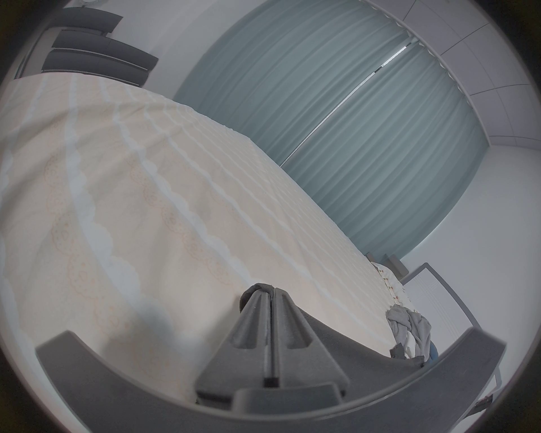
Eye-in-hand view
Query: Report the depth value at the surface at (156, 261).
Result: 3.1 inches
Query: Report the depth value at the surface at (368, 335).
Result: 7.7 inches
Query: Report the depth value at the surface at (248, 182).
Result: 12.2 inches
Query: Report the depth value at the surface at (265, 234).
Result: 8.1 inches
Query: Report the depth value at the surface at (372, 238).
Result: 52.4 inches
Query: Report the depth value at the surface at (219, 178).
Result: 8.8 inches
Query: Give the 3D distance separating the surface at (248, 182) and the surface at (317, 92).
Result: 53.2 inches
